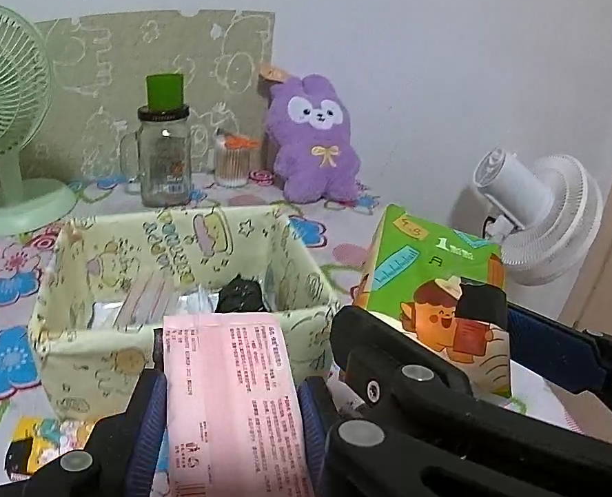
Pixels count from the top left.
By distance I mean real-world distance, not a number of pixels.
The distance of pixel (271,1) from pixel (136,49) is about 23.5 cm.
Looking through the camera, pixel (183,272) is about 37.6 cm away.
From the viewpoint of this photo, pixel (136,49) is 58.4 cm away.
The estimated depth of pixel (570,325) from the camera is 121.5 cm.
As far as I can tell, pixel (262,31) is 63.5 cm from the camera.
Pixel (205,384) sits 11.5 cm from the camera.
